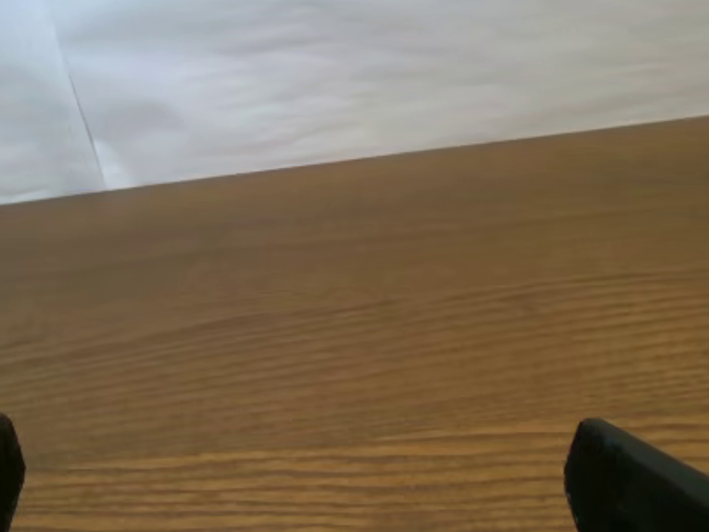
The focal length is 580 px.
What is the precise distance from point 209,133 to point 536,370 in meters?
0.42

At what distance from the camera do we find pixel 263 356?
375 mm

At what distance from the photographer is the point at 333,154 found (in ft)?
2.06

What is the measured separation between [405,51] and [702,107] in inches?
12.81

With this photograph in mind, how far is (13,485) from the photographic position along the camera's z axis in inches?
3.58

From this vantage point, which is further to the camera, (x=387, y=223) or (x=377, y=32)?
(x=377, y=32)

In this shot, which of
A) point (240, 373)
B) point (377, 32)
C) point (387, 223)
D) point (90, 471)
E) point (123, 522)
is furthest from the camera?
point (377, 32)

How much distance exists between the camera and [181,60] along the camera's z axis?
0.56m

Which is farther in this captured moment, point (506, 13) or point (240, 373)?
point (506, 13)

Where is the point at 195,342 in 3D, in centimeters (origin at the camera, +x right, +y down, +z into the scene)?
(-11.2, 5.3, 39.1)

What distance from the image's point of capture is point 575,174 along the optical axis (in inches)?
22.06

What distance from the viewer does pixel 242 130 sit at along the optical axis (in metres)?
0.60

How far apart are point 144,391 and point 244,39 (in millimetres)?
363

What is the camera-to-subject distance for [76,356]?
0.39 meters

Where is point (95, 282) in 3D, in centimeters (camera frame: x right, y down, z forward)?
(-21.9, 1.4, 46.4)

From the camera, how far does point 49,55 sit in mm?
540

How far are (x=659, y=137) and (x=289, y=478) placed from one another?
20.70 inches

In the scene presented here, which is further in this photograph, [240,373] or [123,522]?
[240,373]

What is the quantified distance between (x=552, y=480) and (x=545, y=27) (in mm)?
454

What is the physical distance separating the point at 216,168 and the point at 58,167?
0.18m

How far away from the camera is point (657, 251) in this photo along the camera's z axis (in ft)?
1.46

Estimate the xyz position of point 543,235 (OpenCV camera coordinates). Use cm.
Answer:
(14.9, -2.4, 47.5)

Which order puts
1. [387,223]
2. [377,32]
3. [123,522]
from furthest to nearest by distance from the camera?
1. [377,32]
2. [387,223]
3. [123,522]
